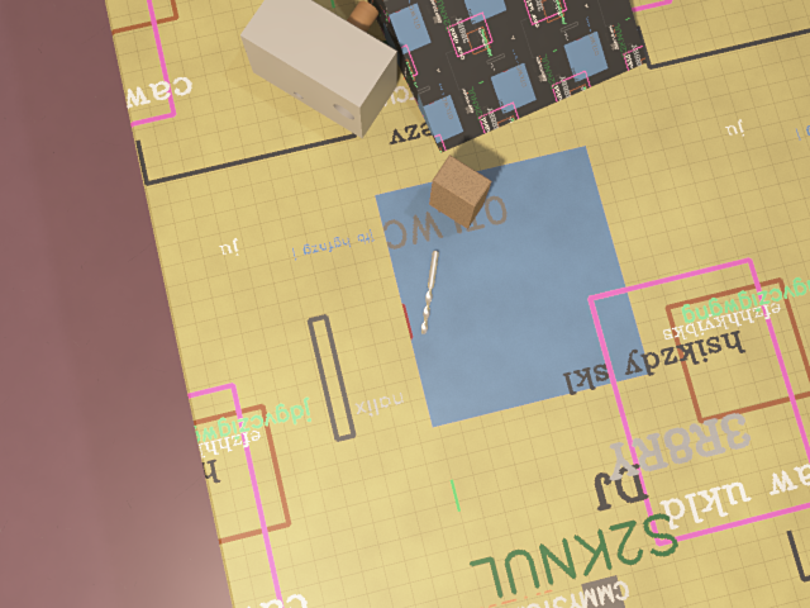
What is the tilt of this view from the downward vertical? 9°.
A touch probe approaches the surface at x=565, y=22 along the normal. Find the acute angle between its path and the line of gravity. 30°.
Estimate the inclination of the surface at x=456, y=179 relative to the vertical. 90°.
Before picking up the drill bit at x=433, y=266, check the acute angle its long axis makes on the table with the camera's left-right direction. 81°.
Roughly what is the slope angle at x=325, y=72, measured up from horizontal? 0°.
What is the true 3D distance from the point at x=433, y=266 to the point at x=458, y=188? 6.8 centimeters.
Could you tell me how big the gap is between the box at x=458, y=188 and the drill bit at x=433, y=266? 2.4 centimeters.
